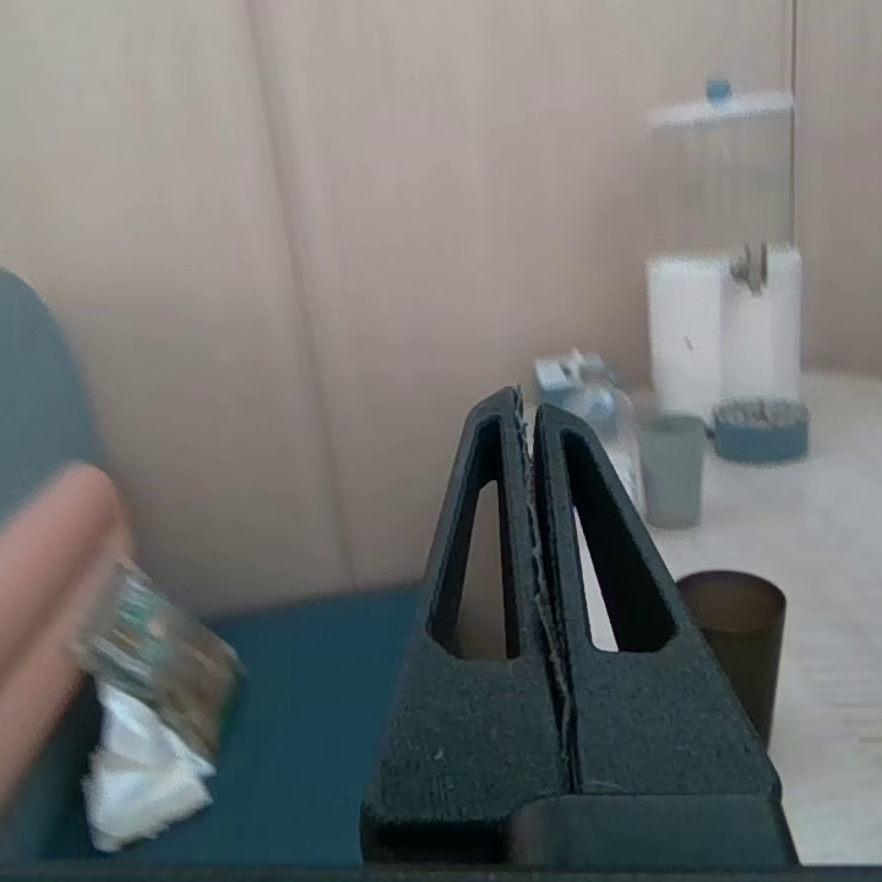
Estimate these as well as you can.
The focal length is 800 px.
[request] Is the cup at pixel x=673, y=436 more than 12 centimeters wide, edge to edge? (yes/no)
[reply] No.
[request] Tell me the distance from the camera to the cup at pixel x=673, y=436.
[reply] 85.0 centimeters.
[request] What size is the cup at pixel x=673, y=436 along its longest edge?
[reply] 12.8 centimeters.
